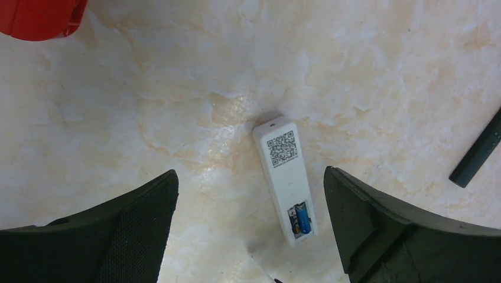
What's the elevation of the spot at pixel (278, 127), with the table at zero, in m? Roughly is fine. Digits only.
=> 0.02
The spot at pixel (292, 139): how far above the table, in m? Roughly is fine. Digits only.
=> 0.02
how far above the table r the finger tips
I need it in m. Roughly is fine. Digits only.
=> 0.08
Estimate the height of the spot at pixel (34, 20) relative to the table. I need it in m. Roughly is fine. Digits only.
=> 0.03
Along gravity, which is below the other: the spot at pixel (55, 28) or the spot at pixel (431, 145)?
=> spot at pixel (431, 145)
